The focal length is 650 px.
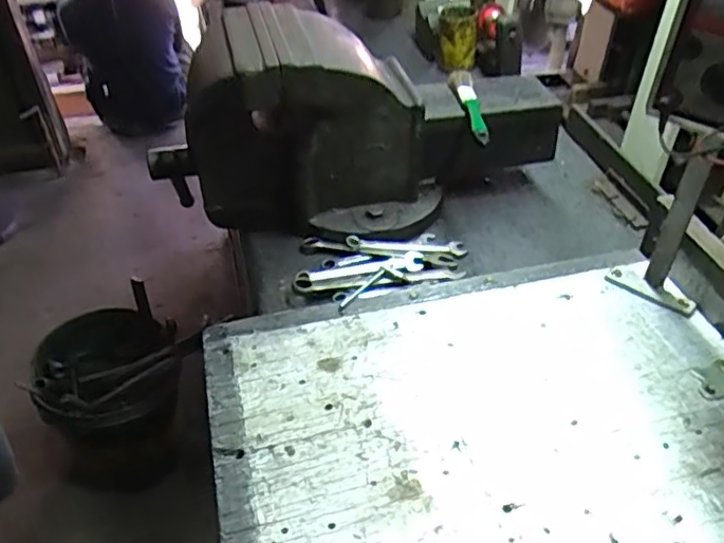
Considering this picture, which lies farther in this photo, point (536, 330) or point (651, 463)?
point (536, 330)

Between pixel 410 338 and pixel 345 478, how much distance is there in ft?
0.654

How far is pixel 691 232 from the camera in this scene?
0.774 m

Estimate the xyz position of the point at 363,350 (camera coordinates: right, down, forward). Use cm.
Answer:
(0.1, 9.1, 74.6)

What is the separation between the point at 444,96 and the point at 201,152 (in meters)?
0.362

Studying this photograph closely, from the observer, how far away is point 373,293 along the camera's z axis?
834mm

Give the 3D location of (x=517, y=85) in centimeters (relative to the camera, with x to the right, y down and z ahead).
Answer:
(24.4, -29.3, 101.6)

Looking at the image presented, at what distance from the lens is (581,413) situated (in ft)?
2.217

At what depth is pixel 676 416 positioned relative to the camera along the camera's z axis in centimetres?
67.1

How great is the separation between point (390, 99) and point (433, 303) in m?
0.279

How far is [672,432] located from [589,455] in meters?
0.095

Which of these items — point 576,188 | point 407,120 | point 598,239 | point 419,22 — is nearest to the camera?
point 407,120

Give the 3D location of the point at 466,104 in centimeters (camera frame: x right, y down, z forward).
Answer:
(15.3, -24.5, 94.4)

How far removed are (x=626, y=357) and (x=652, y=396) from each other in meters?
0.056

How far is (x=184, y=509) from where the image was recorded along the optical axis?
4.954 ft

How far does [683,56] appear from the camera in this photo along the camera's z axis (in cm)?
62.2

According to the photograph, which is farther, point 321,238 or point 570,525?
point 321,238

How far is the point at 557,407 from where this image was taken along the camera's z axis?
0.683m

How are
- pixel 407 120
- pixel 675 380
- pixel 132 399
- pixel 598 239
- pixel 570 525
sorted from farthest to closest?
pixel 132 399
pixel 598 239
pixel 407 120
pixel 675 380
pixel 570 525

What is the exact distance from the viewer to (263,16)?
950 millimetres

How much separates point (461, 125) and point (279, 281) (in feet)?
1.149

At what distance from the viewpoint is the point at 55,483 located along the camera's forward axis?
4.941ft

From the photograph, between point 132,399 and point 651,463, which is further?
point 132,399
